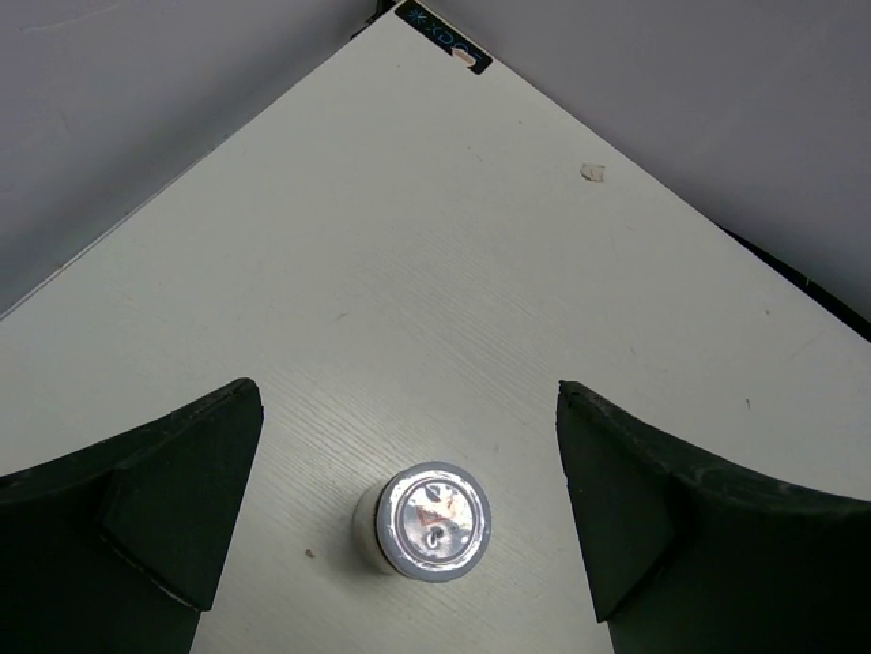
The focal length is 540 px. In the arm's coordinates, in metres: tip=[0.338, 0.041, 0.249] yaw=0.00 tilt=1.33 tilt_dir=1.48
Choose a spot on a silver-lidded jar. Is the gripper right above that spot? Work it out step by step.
Silver-lidded jar: pixel (422, 523)
Going straight down, the gripper lands at: (305, 499)
Error right in the picture ~ 0.050 m
Error up in the picture ~ -0.022 m
Picture right, in the arm's axes = (cos(yaw), sin(yaw)) = (cos(0.00), sin(0.00)) = (1.000, 0.000)
Picture up, in the arm's axes = (-sin(yaw), cos(yaw)) = (0.000, 1.000)
Move = error right * picture right + error up * picture up = 0.050 * (1.000, 0.000) + (-0.022) * (0.000, 1.000) = (0.050, -0.022) m
Target = tip + move = (0.338, 0.041) + (0.050, -0.022) = (0.388, 0.019) m
Distance to move = sqrt(0.050**2 + (-0.022)**2) = 0.055 m
Lined up (within 0.02 m)? 0.055 >= 0.02, so no
